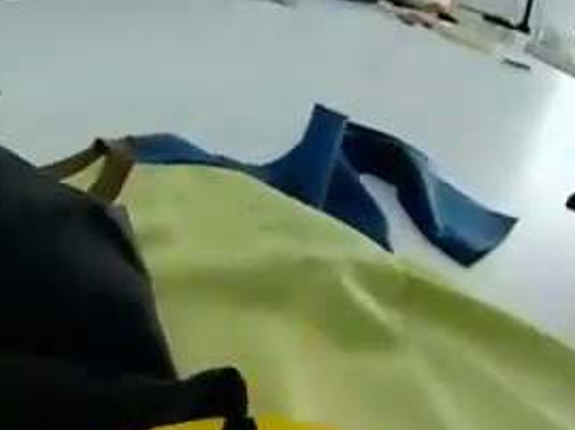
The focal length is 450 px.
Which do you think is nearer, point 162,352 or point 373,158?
point 162,352

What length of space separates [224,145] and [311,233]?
0.128m

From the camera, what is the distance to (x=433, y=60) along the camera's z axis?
800 mm

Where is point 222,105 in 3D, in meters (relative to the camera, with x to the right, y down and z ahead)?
(-0.055, -0.095, 0.382)

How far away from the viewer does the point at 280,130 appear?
35.8 centimetres

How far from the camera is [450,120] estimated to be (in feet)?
1.631

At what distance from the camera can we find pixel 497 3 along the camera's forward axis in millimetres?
4321

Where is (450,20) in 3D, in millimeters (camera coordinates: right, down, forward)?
(689, -792, 1656)

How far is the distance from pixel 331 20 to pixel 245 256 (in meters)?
0.875

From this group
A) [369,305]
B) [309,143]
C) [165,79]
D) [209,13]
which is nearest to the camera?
[369,305]

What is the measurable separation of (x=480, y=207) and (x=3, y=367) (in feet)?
1.037

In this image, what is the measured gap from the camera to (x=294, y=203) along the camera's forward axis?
0.774 feet

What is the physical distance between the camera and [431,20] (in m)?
1.388

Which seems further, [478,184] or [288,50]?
[288,50]

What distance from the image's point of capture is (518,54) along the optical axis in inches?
56.79

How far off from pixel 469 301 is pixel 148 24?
597 mm

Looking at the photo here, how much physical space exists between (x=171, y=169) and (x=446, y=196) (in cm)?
19.7

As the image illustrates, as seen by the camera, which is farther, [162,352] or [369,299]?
[369,299]

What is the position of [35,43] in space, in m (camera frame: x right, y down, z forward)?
(-0.302, -0.212, 0.459)

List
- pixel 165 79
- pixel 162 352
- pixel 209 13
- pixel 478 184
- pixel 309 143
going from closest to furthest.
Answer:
pixel 162 352 < pixel 309 143 < pixel 478 184 < pixel 165 79 < pixel 209 13

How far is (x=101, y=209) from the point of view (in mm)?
161

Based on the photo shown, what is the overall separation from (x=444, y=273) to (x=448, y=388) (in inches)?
3.45

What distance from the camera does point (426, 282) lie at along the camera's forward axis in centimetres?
20.8
